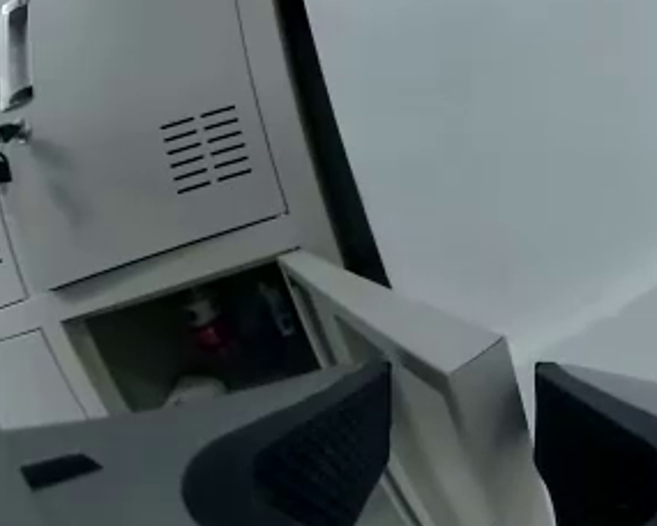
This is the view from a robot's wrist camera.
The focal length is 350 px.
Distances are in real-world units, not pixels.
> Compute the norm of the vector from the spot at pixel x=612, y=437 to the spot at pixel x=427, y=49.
28.0 centimetres
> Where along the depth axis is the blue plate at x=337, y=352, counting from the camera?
This image doesn't seem to have a blue plate in it.
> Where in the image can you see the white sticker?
I don't see any white sticker in this image.
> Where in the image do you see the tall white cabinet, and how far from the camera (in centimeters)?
x=496, y=63, 23.7 centimetres
